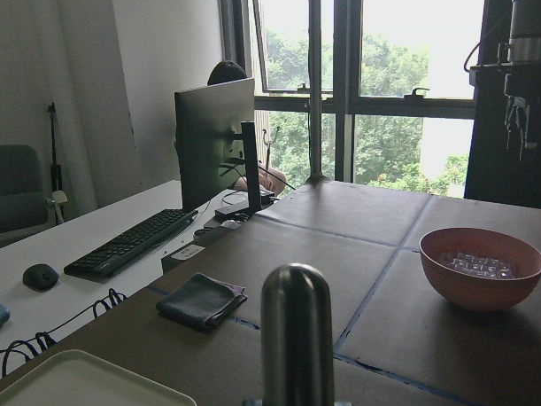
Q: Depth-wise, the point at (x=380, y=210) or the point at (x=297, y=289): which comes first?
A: point at (x=297, y=289)
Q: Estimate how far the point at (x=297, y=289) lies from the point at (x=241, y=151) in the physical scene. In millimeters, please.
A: 1278
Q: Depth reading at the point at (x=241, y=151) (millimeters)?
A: 1379
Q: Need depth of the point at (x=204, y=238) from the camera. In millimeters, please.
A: 1101
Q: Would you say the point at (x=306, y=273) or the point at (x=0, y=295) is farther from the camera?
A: point at (x=0, y=295)
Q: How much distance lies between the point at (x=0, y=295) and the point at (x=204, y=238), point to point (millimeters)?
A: 509
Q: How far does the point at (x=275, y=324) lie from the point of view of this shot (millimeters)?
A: 121
